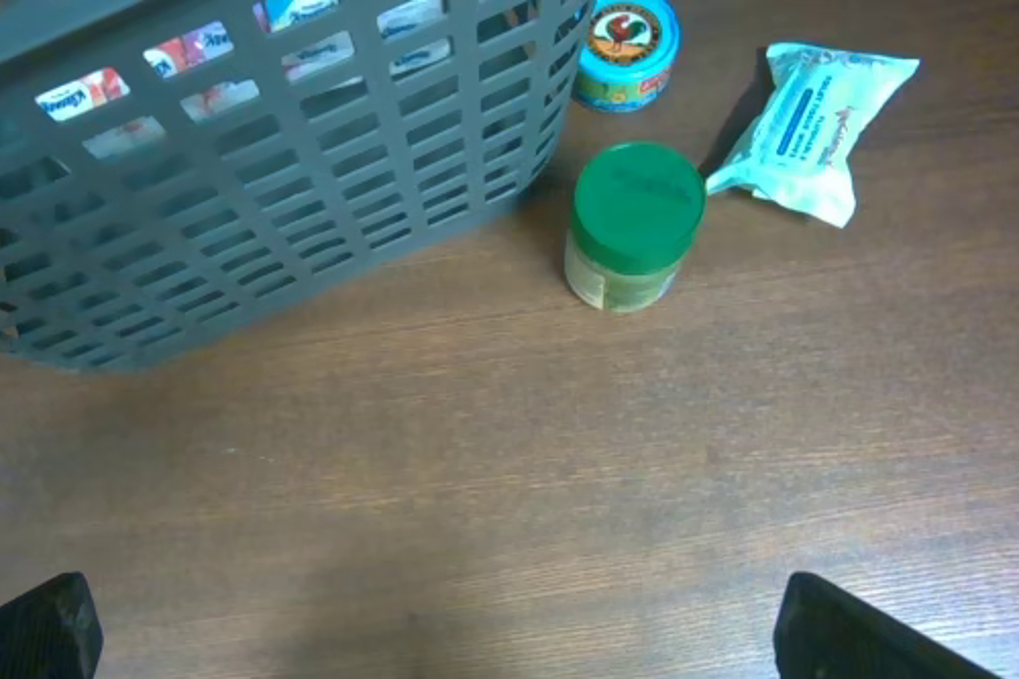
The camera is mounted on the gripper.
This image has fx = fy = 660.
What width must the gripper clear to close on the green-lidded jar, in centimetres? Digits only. 6.1
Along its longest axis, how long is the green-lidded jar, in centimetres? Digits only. 9.7
